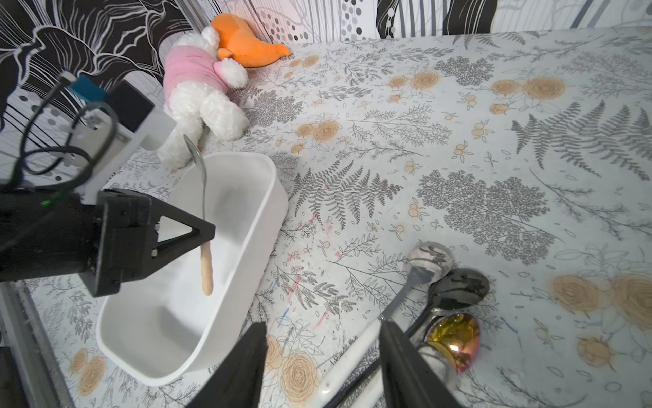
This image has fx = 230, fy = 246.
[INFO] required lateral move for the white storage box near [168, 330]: left
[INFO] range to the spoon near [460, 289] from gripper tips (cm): 16.3
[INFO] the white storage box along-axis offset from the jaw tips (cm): 12.6
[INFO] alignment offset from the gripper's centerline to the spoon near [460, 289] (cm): right 12.1 / down 6.6
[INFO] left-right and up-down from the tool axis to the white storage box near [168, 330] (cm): left 19.5 / down 17.2
